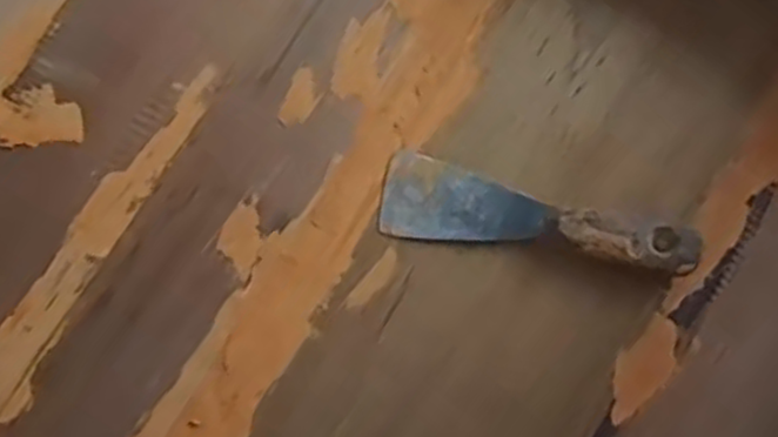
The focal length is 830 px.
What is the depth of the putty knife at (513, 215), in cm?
43.5
